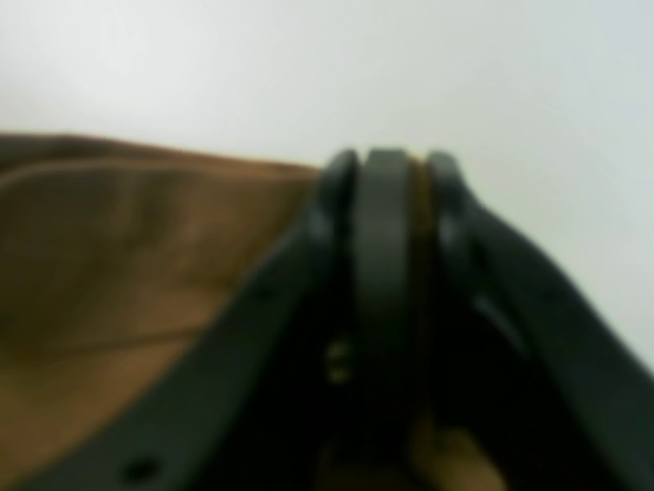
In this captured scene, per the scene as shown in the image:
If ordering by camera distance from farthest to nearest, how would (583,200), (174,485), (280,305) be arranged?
(583,200) > (280,305) > (174,485)

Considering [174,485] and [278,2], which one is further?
[278,2]

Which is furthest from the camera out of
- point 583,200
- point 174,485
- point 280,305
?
point 583,200

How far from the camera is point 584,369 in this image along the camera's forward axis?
0.068 m

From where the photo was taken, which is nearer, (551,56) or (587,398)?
(587,398)

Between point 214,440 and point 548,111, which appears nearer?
point 214,440

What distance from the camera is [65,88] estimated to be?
13.1 centimetres

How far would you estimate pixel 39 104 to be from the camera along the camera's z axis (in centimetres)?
13.1

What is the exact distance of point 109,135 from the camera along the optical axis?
0.129 meters

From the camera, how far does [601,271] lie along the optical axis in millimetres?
119

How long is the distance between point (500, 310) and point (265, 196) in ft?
0.186

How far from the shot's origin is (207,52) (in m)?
0.130

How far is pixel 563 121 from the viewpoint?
12.3cm

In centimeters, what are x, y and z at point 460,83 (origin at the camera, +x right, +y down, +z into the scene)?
(2.7, -3.2, 12.6)

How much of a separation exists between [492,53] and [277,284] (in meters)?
0.069

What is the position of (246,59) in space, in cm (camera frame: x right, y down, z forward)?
(-1.5, -3.6, 13.0)

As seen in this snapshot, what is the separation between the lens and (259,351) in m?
0.077

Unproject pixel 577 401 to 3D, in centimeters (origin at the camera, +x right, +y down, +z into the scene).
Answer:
(2.6, 1.6, 6.4)

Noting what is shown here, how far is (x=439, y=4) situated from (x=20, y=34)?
8.1cm

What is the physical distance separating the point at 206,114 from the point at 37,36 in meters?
0.036

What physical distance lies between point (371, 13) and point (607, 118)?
0.168ft

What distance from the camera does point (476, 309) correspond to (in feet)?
0.286

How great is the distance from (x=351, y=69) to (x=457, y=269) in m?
0.054
